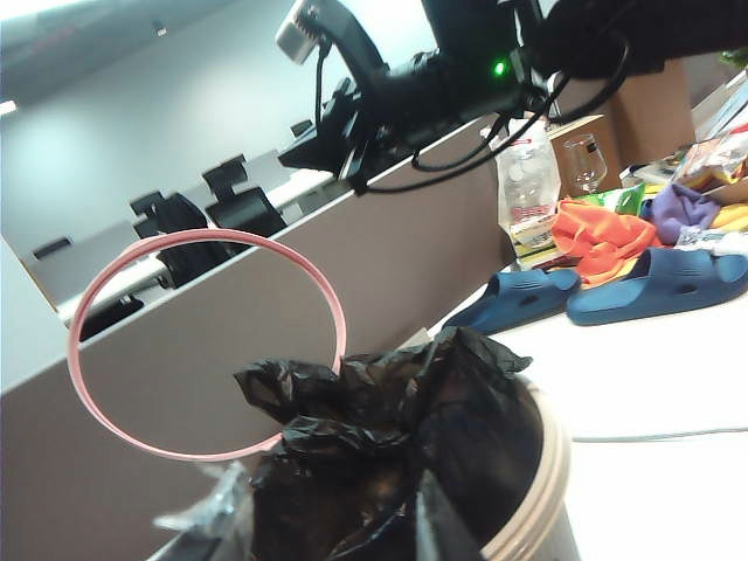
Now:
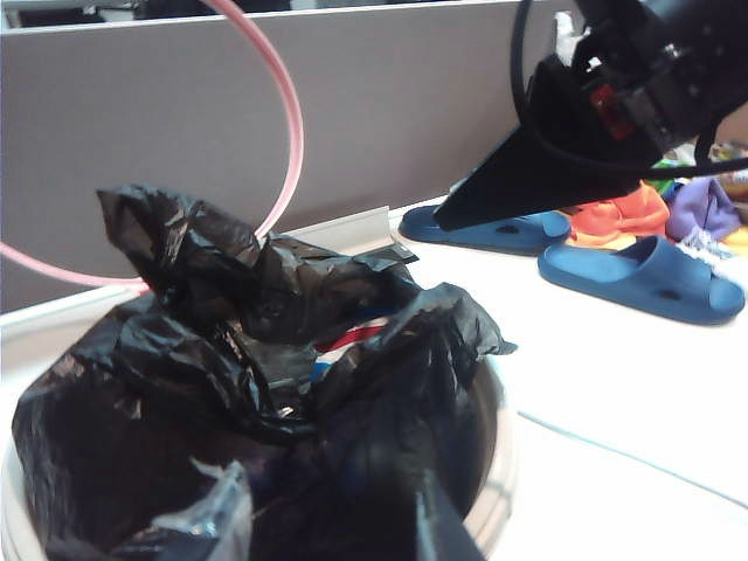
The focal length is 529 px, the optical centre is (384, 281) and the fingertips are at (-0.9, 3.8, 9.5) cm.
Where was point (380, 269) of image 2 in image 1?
[420, 351]
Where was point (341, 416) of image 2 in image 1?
[425, 427]
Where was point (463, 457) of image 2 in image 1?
[524, 445]
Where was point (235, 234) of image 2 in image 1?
[319, 372]
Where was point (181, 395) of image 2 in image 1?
[329, 454]
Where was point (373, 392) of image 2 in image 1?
[437, 405]
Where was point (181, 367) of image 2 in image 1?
[323, 438]
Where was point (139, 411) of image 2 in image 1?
[310, 473]
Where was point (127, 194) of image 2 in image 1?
[251, 369]
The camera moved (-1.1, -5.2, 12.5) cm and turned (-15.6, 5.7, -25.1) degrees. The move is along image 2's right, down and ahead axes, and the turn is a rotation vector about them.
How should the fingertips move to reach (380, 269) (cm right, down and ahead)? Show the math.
Match in image 1: (420, 351)
Lens distortion: small
With the camera's turn undone = (420, 351) rotated by (15.6, -5.7, 25.1) degrees = (367, 208)
Disparity in y = 208 - 269 = -61 px
Pixels from centre = 208 - 281 = -73 px
Depth = (focal length * move down - pixels from centre * move ahead) / disparity = (529 * (-5.2) - (-73) * 12.5) / (-61) = (-2750.8 - (-912.5)) / (-61) = -1838.3 / (-61) = 30.1 cm
Right of the camera = (x - centre x) * depth / focal length = (380 - 384) * 30.1 / 529 = -0.2 cm
Down from the camera = (y - centre y) * depth / focal length = (269 - 281) * 30.1 / 529 = -0.7 cm
Offset = (right, down, depth) - fingertips = (-0.2, -0.7, 30.1) - (-0.9, 3.8, 9.5) = (0.7, -4.5, 20.6) cm
Is that point where the fingertips would close? no
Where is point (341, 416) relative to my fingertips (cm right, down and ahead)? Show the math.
Match in image 1: (425, 427)
Lens distortion: small
With the camera's turn undone = (425, 427) rotated by (15.6, -5.7, 25.1) degrees = (340, 276)
Disparity in y = 276 - 416 = -140 px
Pixels from centre = 276 - 281 = -5 px
Depth = (focal length * move down - pixels from centre * move ahead) / disparity = (529 * (-5.2) - (-5) * 12.5) / (-140) = (-2750.8 - (-62.5)) / (-140) = -2688.3 / (-140) = 19.2 cm
Right of the camera = (x - centre x) * depth / focal length = (341 - 384) * 19.2 / 529 = -1.6 cm
Down from the camera = (y - centre y) * depth / focal length = (416 - 281) * 19.2 / 529 = 4.9 cm
Offset = (right, down, depth) - fingertips = (-1.6, 4.9, 19.2) - (-0.9, 3.8, 9.5) = (-0.7, 1.1, 9.7) cm
Is that point where the fingertips would close? no
